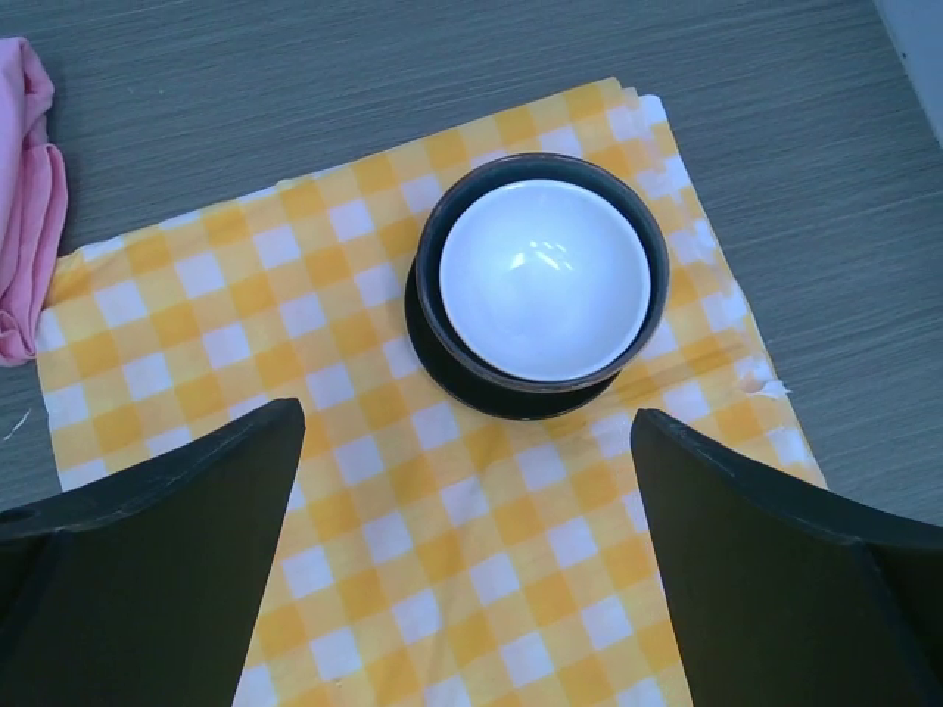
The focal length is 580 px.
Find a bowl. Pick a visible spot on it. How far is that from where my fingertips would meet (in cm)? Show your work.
Where the fingertips would meet: pixel (463, 422), depth ≈ 14.9 cm
Bowl: pixel (541, 258), depth ≈ 35.6 cm
Forward = object depth - fingertip depth = 35.6 - 14.9 = 20.7 cm
Right of the fingertips ≈ 4.4 cm
Down from the fingertips ≈ -7.6 cm
Straight-line distance = √(forward² + right² + down²) = √(20.7² + 4.4² + (-7.6)²) = 22.5 cm
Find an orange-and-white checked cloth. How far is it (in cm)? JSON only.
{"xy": [466, 560], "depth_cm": 34.9}
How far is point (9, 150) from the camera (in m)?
0.350
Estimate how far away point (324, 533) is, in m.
0.348
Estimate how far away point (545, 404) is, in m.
0.350
